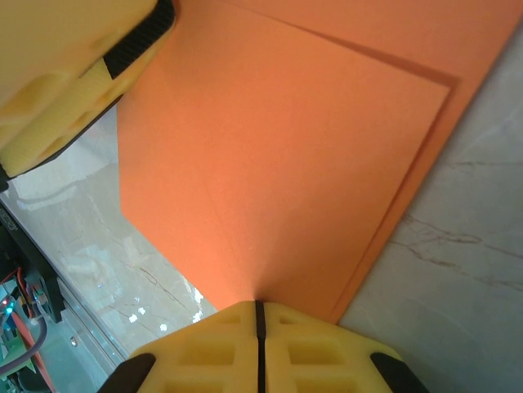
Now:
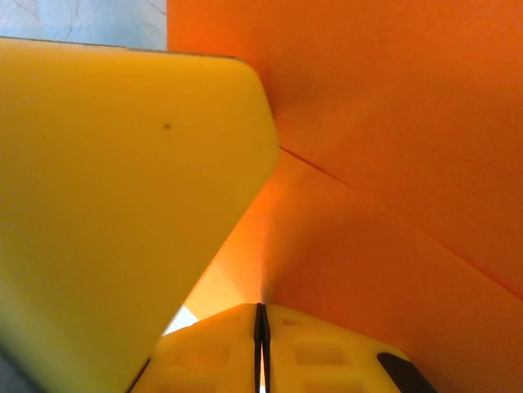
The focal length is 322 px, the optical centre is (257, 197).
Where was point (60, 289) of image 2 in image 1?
out of view
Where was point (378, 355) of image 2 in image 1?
on the gripper
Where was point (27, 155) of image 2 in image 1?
out of view
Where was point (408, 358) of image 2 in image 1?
on the gripper
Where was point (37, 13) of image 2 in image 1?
out of view
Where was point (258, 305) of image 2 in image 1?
on the gripper
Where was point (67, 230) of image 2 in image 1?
out of view
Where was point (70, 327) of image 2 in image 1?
out of view
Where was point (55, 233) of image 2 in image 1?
out of view
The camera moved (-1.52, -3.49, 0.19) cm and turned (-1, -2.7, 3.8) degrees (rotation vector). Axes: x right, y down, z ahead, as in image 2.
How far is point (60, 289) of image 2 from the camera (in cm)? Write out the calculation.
Match in image 1: out of view, so can't triangulate
Depth by eye ≈ 2.5 cm
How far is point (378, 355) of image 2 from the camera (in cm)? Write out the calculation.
Match in image 1: it moves with the camera, so can't triangulate
Depth by eye ≈ 6.1 cm
